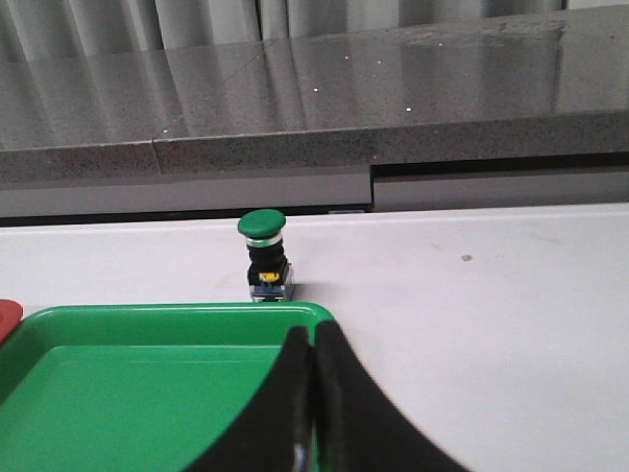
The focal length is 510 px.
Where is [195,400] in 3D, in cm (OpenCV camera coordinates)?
(-8.0, 11.0, 34.8)

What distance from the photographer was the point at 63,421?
34.4cm

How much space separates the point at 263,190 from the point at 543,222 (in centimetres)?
28.7

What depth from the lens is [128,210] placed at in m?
0.598

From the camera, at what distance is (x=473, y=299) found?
1.350ft

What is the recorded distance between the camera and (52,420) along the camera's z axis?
0.346 metres

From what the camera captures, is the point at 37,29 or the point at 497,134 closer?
the point at 497,134

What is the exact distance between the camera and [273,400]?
0.270ft

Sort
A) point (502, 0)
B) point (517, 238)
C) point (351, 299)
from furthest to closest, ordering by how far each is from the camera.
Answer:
point (502, 0) > point (517, 238) > point (351, 299)

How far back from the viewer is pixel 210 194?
0.582m

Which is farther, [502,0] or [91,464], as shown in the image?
[502,0]

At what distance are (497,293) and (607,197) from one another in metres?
0.203

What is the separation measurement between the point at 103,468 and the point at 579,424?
0.278 meters

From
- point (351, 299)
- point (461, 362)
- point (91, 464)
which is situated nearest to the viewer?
point (91, 464)

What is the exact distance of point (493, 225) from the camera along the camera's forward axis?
19.93 inches

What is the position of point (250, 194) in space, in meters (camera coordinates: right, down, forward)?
(-0.071, -0.046, 0.571)

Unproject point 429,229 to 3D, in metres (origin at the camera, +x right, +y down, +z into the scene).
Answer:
(0.114, -0.007, 0.512)

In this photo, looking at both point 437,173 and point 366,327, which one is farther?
point 437,173

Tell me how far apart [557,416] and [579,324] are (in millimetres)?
91

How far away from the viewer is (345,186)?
0.553 m

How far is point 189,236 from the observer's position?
0.554 meters

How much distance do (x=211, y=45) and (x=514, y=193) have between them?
83.5 cm

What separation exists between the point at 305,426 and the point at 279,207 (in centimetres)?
50.7
